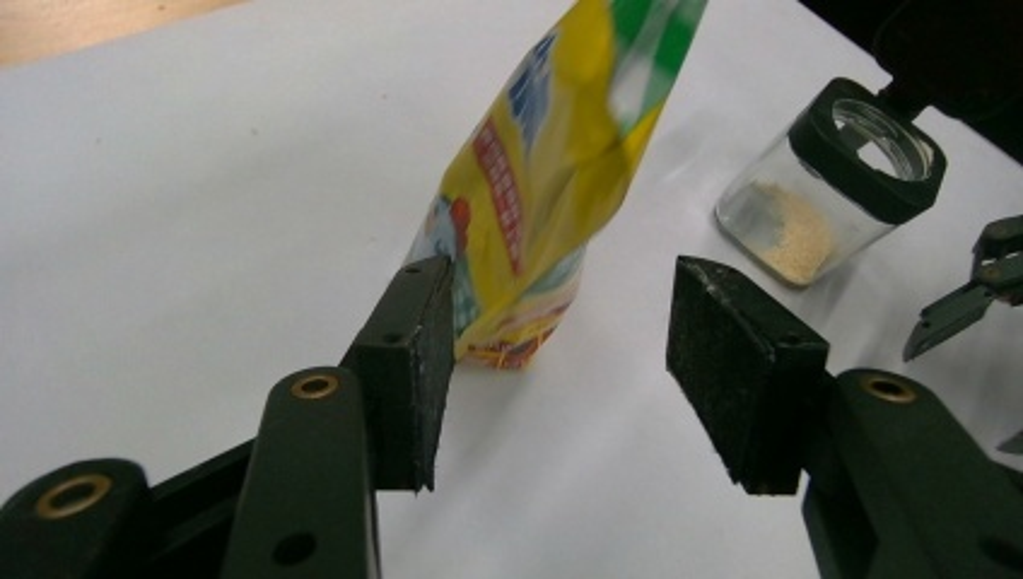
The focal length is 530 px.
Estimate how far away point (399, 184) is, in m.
0.260
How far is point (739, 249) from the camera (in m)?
0.313
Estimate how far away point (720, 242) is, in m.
0.311
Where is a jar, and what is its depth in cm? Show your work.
Position in the image: (843, 179)
Endpoints: (780, 138), (880, 236)
Span in the image = sqrt((880 - 780)^2 + (236 - 138)^2) = 140 px
Real span: about 7.0 cm
Distance = focal length * real span / span in the image = 530 * 7.0 / 140 = 26.5 cm
